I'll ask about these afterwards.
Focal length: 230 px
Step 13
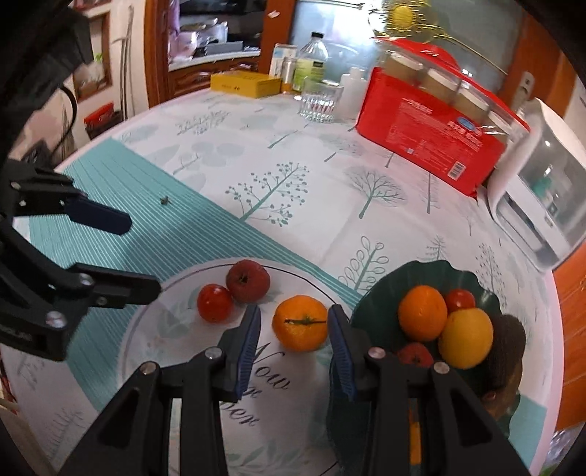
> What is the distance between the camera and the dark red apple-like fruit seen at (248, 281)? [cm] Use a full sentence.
The depth of the dark red apple-like fruit seen at (248, 281) is 15.5 cm.
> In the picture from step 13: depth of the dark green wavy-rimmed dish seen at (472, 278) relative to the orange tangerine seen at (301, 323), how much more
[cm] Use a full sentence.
The depth gap between the orange tangerine seen at (301, 323) and the farther dark green wavy-rimmed dish seen at (472, 278) is 5.3 cm.
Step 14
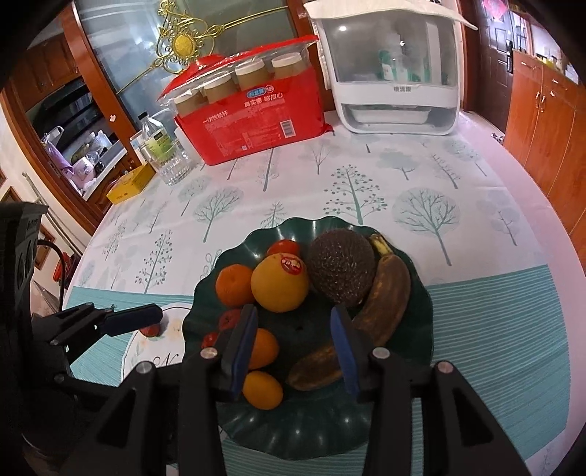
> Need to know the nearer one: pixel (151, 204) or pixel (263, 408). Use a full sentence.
Pixel (151, 204) and pixel (263, 408) differ in depth, and the closer of them is pixel (263, 408).
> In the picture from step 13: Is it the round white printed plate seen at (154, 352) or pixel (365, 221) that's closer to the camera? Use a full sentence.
For the round white printed plate seen at (154, 352) versus pixel (365, 221), closer to the camera is the round white printed plate seen at (154, 352).
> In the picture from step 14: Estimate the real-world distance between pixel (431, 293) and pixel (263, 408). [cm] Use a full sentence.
The direct distance between pixel (431, 293) and pixel (263, 408) works out to 18.8 cm.
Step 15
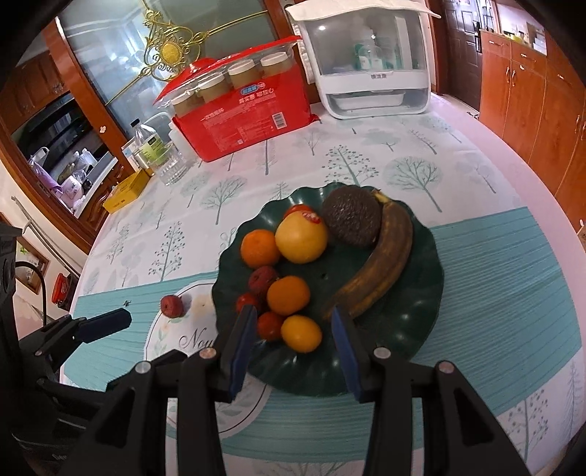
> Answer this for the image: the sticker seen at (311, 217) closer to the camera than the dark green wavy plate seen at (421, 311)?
No.
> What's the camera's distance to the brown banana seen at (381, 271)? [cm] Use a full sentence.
Along the camera's viewing axis, the brown banana seen at (381, 271) is 18.5 cm out.
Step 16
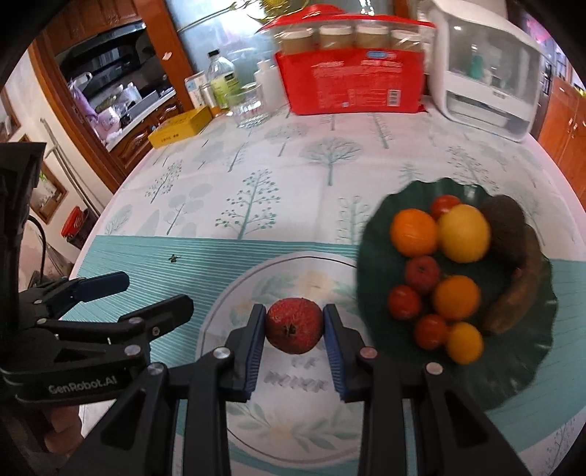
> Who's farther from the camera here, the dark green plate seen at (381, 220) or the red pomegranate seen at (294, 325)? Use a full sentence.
Of the dark green plate seen at (381, 220) and the red pomegranate seen at (294, 325), the one with the larger depth is the dark green plate.
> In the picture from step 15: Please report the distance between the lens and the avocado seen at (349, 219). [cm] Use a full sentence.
The avocado seen at (349, 219) is at a depth of 20.7 cm.
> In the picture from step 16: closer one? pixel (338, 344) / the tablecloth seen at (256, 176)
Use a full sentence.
In the comparison between pixel (338, 344) and the tablecloth seen at (256, 176), the closer to the camera is pixel (338, 344).
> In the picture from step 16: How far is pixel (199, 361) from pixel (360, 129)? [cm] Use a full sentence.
The real-world distance between pixel (199, 361) and pixel (360, 129) is approximately 40.4 cm.
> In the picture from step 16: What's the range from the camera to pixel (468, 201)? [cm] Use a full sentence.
The z-distance from the camera to pixel (468, 201) is 19.6 cm.
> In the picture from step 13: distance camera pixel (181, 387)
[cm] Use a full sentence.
The range from the camera to pixel (181, 387) is 6.3 cm.
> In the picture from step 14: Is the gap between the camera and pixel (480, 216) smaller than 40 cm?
Yes.
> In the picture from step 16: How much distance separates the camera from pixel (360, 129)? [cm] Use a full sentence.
The depth at pixel (360, 129) is 34.0 cm.
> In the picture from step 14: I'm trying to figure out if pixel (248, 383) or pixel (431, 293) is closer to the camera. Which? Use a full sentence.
Between pixel (248, 383) and pixel (431, 293), the one closer to the camera is pixel (248, 383).
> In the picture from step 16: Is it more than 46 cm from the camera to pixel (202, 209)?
No.
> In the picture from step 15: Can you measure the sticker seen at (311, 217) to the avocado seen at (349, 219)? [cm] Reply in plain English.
Straight-line distance, the sticker seen at (311, 217) to the avocado seen at (349, 219): 3.8 cm.
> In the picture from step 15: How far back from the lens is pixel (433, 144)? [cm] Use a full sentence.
Along the camera's viewing axis, pixel (433, 144) is 31.1 cm out.
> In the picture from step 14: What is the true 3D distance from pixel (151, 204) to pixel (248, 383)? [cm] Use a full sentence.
The vector from pixel (151, 204) to pixel (248, 383) has a length of 48.6 cm.
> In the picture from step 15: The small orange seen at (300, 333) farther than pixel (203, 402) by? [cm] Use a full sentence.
Measured from the camera, the small orange seen at (300, 333) sits behind pixel (203, 402) by 12.8 cm.
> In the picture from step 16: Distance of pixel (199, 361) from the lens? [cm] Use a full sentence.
The distance from the camera to pixel (199, 361) is 7.0 cm.
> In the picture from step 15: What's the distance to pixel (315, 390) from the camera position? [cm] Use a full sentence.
The depth at pixel (315, 390) is 15.5 cm.
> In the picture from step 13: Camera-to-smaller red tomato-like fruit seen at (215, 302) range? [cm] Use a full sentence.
Looking through the camera, the smaller red tomato-like fruit seen at (215, 302) is about 14.6 cm away.
